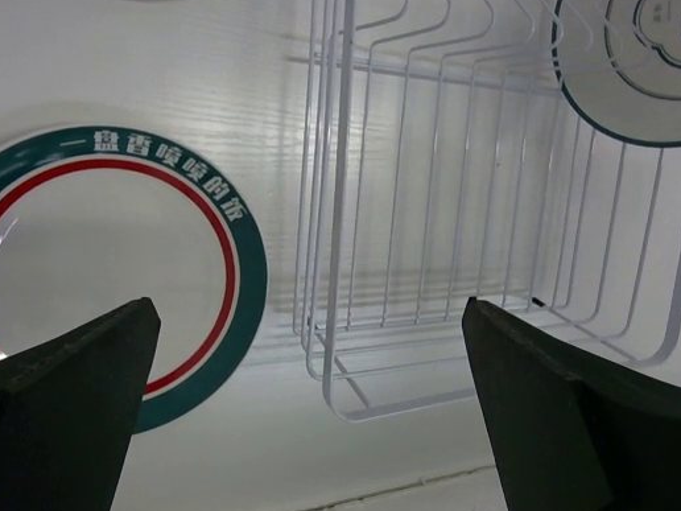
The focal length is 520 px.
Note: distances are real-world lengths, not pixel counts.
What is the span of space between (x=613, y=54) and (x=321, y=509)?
0.440 meters

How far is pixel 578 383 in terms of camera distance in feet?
0.275

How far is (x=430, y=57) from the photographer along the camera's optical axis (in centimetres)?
40.0

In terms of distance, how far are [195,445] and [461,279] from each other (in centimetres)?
25.6

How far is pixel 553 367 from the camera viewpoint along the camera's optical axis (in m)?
0.091

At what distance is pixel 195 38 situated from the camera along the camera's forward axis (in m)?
0.324

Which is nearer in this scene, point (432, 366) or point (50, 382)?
point (50, 382)

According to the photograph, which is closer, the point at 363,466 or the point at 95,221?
the point at 95,221

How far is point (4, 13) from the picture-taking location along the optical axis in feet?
0.914

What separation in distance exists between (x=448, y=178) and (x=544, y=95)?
0.123 metres

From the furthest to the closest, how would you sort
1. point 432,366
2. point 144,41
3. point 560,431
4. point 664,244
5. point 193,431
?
point 664,244 → point 432,366 → point 193,431 → point 144,41 → point 560,431

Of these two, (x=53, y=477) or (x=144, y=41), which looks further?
(x=144, y=41)

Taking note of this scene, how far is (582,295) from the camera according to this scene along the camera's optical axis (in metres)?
0.529

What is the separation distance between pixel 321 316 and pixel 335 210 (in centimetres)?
8.3

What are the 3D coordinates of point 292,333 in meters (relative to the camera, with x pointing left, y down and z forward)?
(0.037, 0.059, 0.396)

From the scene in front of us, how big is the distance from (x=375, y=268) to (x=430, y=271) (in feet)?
0.180

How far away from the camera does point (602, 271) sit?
0.526 meters

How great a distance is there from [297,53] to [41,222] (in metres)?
0.198

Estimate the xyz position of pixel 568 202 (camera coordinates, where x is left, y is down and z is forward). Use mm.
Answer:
(-217, -50, 493)

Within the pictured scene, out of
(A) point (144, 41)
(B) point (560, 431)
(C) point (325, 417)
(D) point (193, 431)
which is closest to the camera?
(B) point (560, 431)

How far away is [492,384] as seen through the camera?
124 mm

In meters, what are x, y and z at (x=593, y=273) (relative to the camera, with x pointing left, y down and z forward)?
(-0.258, 0.019, 0.530)

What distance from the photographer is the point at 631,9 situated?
0.393 m
